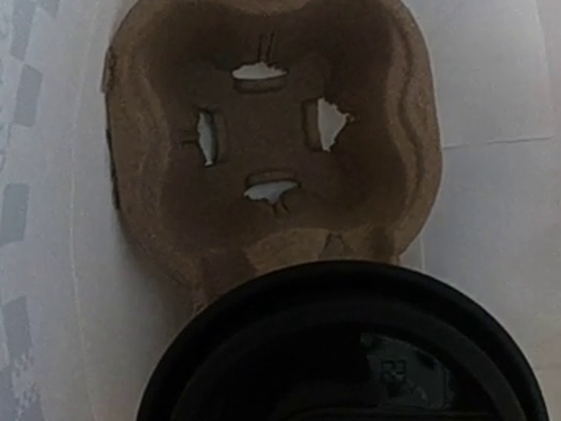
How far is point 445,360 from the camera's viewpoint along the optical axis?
0.081m

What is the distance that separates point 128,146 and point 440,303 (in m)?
0.108

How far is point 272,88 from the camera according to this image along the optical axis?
191mm

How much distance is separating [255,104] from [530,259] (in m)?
0.130

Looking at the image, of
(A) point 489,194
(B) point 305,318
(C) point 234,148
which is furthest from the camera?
(A) point 489,194

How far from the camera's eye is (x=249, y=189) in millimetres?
191

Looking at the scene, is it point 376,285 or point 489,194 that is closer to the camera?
point 376,285

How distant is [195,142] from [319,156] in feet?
0.146

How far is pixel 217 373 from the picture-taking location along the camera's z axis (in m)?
0.083

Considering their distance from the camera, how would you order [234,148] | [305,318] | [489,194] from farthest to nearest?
[489,194] → [234,148] → [305,318]

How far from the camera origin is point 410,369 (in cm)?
8.3

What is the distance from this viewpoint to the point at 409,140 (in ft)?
0.521

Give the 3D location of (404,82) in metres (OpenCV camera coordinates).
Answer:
(0.037, -0.039, 0.157)

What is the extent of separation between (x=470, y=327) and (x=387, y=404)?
19 millimetres

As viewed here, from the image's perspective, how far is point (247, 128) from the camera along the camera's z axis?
191 millimetres

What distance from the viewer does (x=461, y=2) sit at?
210 millimetres

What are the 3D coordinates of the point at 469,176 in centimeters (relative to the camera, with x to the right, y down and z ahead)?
(7.7, -1.4, 21.2)

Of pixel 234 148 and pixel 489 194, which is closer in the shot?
pixel 234 148

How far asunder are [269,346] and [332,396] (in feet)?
0.047

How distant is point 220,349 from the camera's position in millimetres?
84

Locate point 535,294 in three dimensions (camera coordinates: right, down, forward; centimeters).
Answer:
(10.8, 3.6, 20.9)
